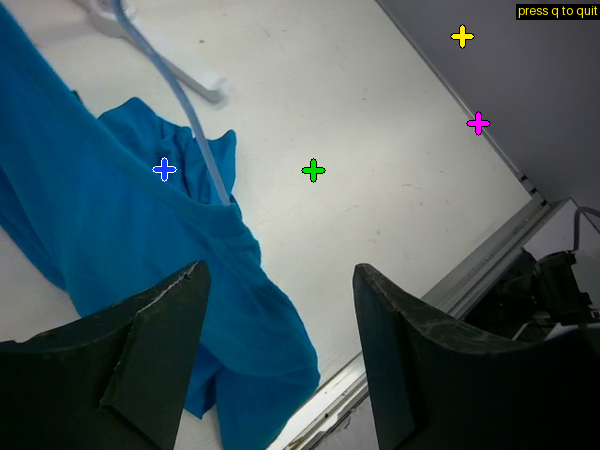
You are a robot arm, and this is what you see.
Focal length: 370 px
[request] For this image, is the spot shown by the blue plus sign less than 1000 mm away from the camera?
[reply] yes
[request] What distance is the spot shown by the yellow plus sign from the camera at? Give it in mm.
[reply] It's about 689 mm away.
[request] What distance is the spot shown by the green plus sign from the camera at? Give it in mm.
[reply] The spot shown by the green plus sign sits about 518 mm away.
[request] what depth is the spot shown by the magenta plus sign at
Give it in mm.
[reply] 686 mm, roughly.
